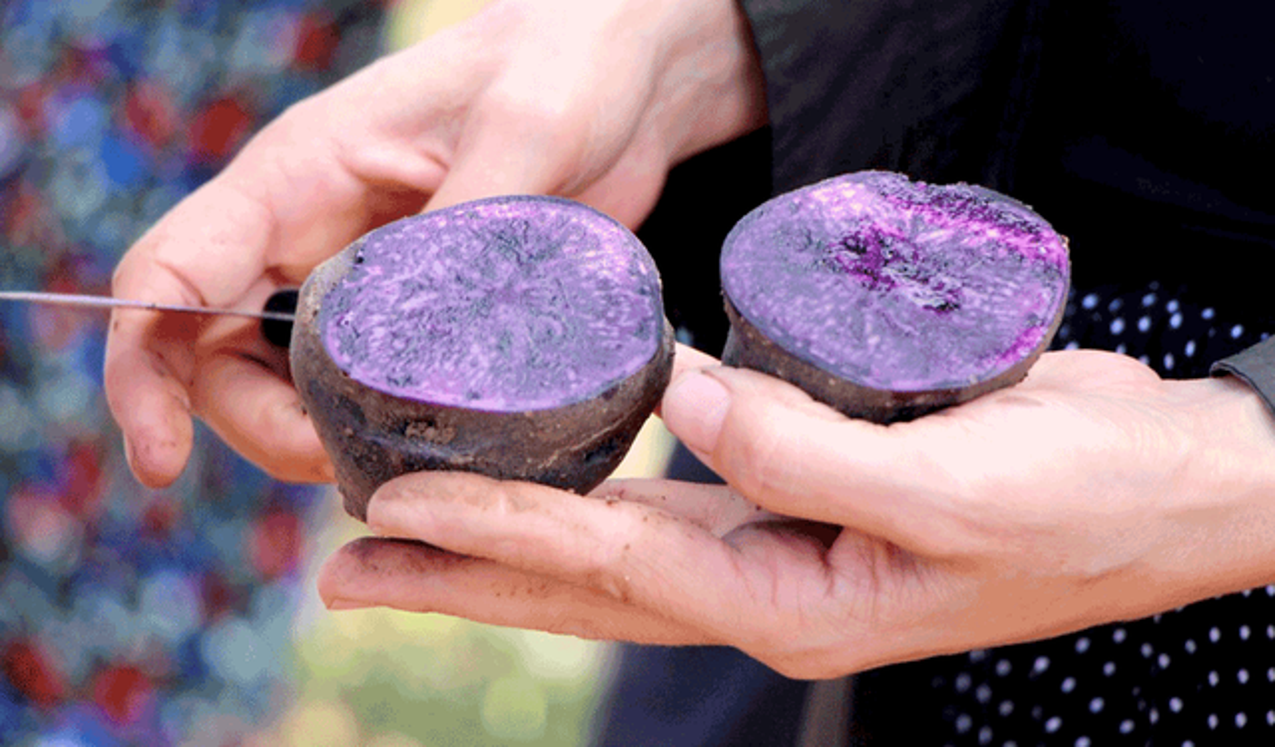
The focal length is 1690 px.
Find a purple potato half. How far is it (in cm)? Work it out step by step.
Location: (483, 347)
Edge pixels: (295, 375), (662, 319)
Apparent size = √((662 − 295)² + (375 − 319)²) = 371 px
Actual size ≈ 7.5 cm
Distance = focal length × actual size / apparent size = 1690 × 7.5 / 371 = 34.2 cm
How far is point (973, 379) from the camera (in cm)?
31.9
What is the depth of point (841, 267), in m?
0.340
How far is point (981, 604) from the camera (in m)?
0.324
